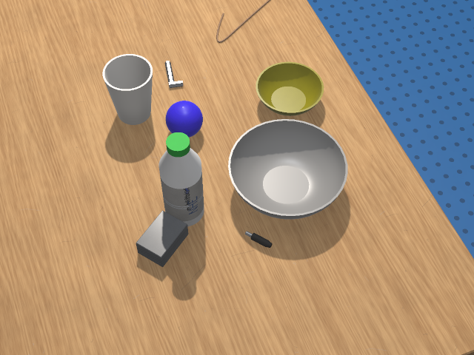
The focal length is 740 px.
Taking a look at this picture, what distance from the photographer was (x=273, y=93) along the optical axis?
118.3 cm

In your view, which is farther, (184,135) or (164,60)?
(164,60)

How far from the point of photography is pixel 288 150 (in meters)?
1.11

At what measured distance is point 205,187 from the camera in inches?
42.63

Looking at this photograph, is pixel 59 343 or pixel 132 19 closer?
pixel 59 343

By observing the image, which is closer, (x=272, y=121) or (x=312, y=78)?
(x=272, y=121)

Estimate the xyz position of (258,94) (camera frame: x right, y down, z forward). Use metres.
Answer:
(0.033, -0.129, 1.141)

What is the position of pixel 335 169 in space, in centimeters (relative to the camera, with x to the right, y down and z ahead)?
(14.2, -1.1, 106.9)

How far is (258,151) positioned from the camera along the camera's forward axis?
109.8 cm

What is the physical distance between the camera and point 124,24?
127.7 cm

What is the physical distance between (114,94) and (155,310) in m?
0.33

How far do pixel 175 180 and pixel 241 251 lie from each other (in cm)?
14.9

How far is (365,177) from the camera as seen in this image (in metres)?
1.09

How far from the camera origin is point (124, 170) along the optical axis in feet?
3.61

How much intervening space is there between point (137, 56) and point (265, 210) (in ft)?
1.03

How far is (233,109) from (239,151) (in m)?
0.12

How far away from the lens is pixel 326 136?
3.532 feet
